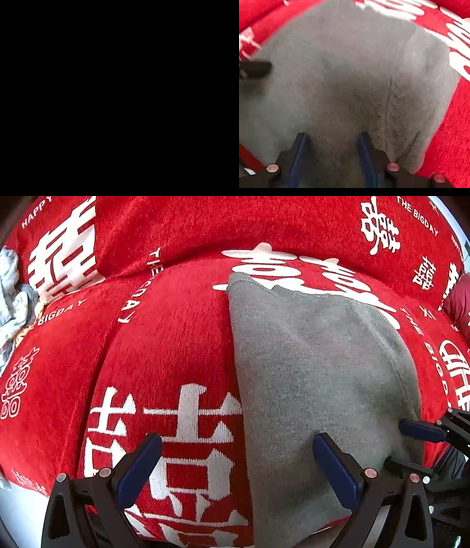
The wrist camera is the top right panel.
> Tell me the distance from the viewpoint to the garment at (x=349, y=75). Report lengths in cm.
14.2
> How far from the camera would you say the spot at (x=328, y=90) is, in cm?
13.5
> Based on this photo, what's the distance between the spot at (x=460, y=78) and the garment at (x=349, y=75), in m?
0.178
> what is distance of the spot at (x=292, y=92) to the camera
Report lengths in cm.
13.3
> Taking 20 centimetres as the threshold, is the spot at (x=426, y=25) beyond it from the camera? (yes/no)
Yes.
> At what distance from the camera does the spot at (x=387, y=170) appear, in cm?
7.4
